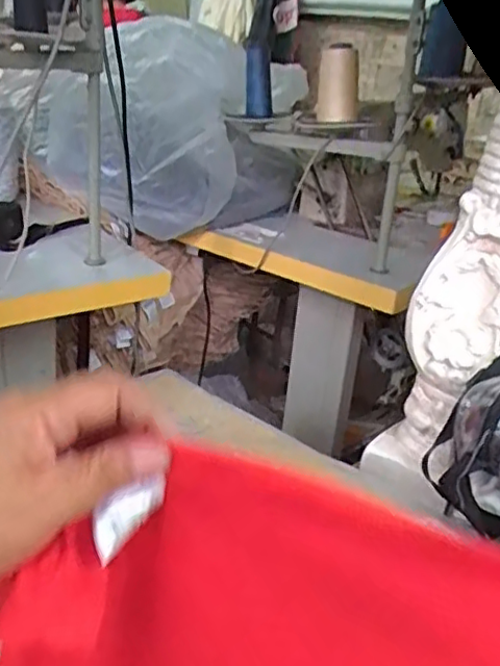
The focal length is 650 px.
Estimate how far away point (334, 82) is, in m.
0.889
